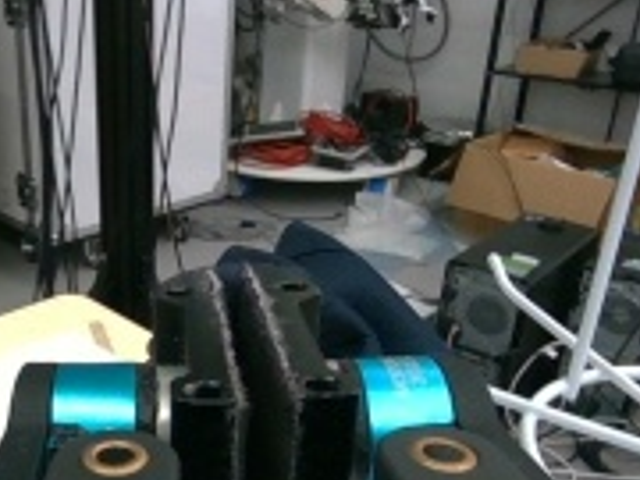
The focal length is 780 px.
[request] Identify the one closer to the camera: point <488, 289> or point <126, 414>. Format: JSON
[reply] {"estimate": "point <126, 414>"}
[request] Point <499, 51> — depth (m)? Format: JSON
[reply] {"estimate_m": 3.53}
[request] Please give distance of point <126, 414> from point <499, 51>. Answer in m. Format: JSON
[reply] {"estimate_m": 3.61}
